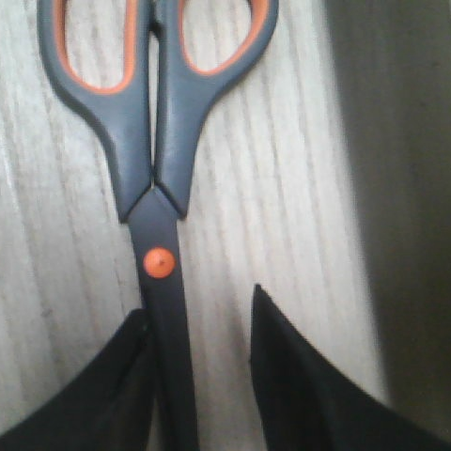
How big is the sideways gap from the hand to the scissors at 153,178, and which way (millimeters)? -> 18 millimeters left.
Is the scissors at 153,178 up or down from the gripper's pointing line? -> Up.
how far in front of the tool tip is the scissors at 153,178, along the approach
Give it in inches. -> 1.9 inches.
